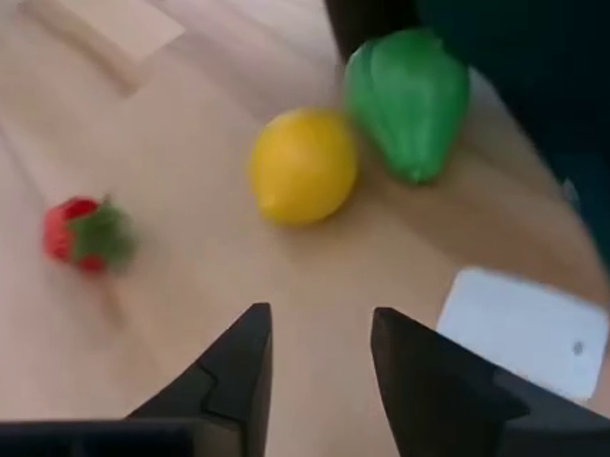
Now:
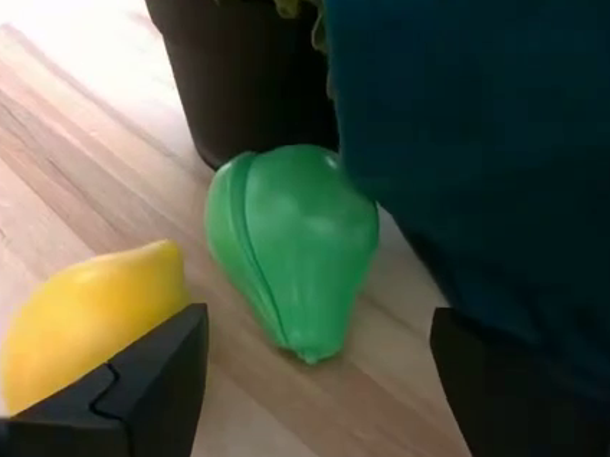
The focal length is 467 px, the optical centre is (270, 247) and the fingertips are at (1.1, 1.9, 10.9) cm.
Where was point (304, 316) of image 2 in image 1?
[411, 142]
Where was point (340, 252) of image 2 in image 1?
[436, 98]
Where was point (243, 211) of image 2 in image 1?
[371, 76]
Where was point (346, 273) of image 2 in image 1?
[441, 112]
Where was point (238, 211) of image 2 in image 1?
[367, 76]
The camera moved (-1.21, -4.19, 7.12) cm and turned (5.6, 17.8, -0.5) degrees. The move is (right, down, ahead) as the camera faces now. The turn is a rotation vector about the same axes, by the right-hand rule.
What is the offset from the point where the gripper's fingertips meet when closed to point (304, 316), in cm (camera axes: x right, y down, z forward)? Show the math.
Same point in image 1: (411, 142)
Lens distortion: small
With the camera's turn undone = (411, 142) rotated by (-5.6, -17.8, 0.5) degrees = (261, 193)
Shift in y = 193 - 316 = -123 px
Pixels from centre = 193 - 247 = -54 px
Depth = (focal length * move down - pixels from centre * move ahead) / shift = (467 * (-4.19) - (-54) * 7.12) / (-123) = (-1956.73 - (-384.48)) / (-123) = -1572.25 / (-123) = 12.8 cm
Right of the camera = (x - centre x) * depth / focal length = (304 - 270) * 12.8 / 467 = 0.9 cm
Down from the camera = (y - centre y) * depth / focal length = (316 - 247) * 12.8 / 467 = 1.9 cm
From the fingertips = (right, down, depth) - fingertips = (0.9, 1.9, 12.8) - (1.1, 1.9, 10.9) = (-0.2, 0.0, 1.9) cm
Between the fingers? no
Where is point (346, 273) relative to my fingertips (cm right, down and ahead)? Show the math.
Same point in image 1: (441, 112)
Lens distortion: small
With the camera's turn undone = (441, 112) rotated by (-5.6, -17.8, 0.5) degrees = (288, 168)
Shift in y = 168 - 273 = -105 px
Pixels from centre = 168 - 247 = -79 px
Depth = (focal length * move down - pixels from centre * move ahead) / shift = (467 * (-4.19) - (-79) * 7.12) / (-105) = (-1956.73 - (-562.48)) / (-105) = -1394.25 / (-105) = 13.3 cm
Right of the camera = (x - centre x) * depth / focal length = (346 - 270) * 13.3 / 467 = 2.2 cm
Down from the camera = (y - centre y) * depth / focal length = (273 - 247) * 13.3 / 467 = 0.7 cm
From the fingertips = (right, down, depth) - fingertips = (2.2, 0.7, 13.3) - (1.1, 1.9, 10.9) = (1.1, -1.2, 2.4) cm
Between the fingers? no
